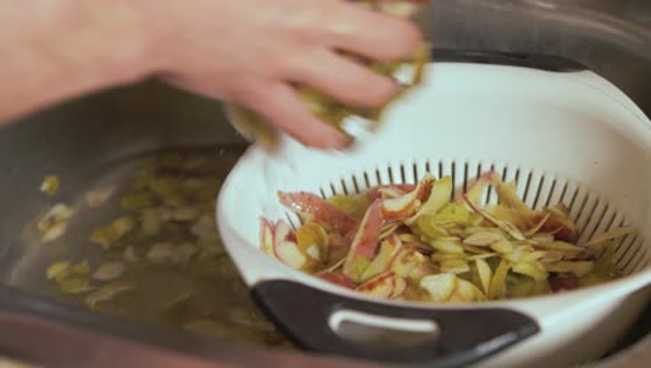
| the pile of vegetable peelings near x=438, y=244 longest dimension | 21.5 centimetres. |
